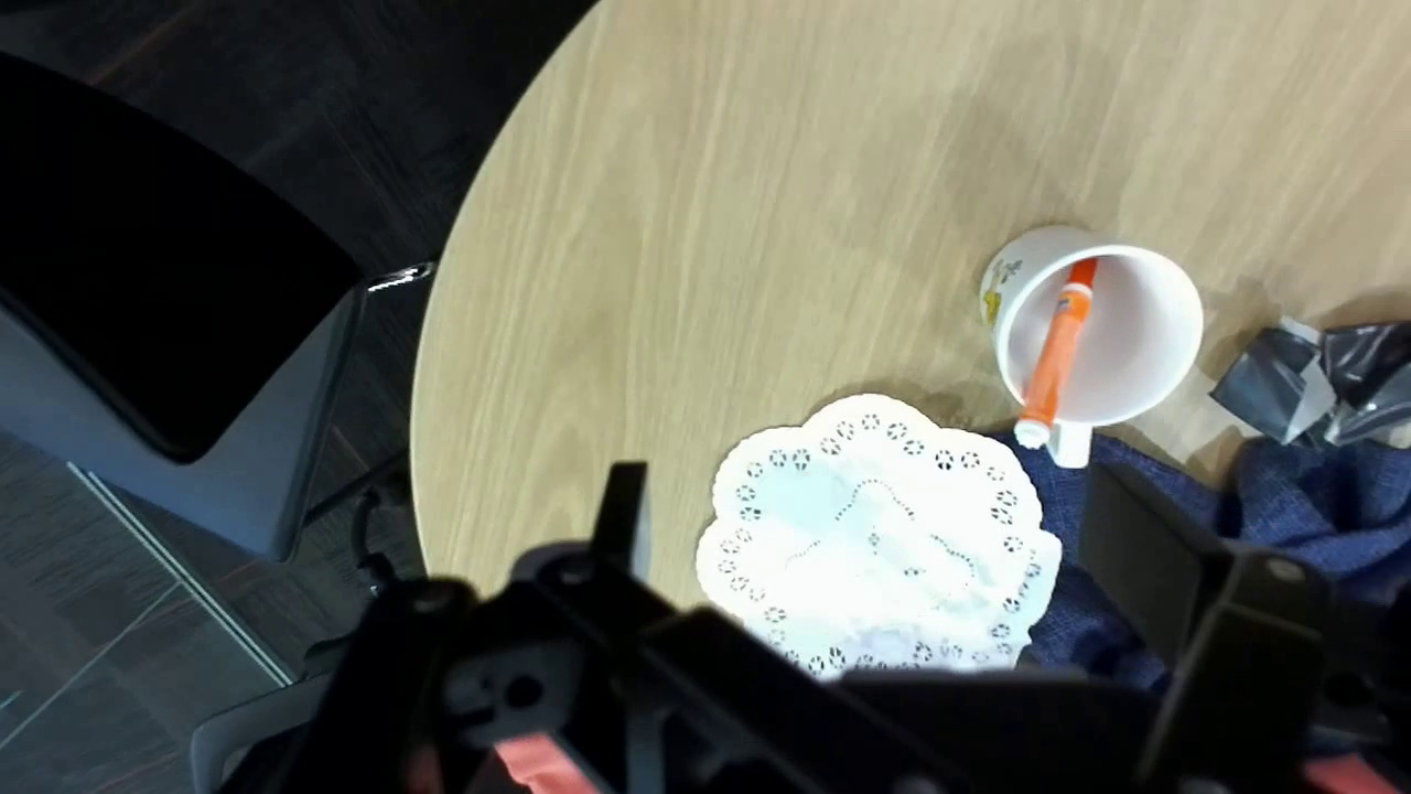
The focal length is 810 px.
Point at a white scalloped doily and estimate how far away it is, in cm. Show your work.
Location: (879, 555)
Opposite edges: (715, 480), (1040, 613)
Apparent size = √((1040 - 715)² + (613 - 480)²) = 351 px
True size ≈ 22.8 cm
Depth = focal length · true size / apparent size = 810 · 22.8 / 351 = 52.6 cm
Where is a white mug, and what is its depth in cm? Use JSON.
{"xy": [1139, 340], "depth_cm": 42.6}
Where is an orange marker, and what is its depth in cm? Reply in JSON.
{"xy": [1075, 299], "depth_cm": 42.8}
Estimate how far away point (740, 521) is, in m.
0.547
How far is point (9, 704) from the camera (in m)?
1.721
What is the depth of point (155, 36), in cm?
118.2
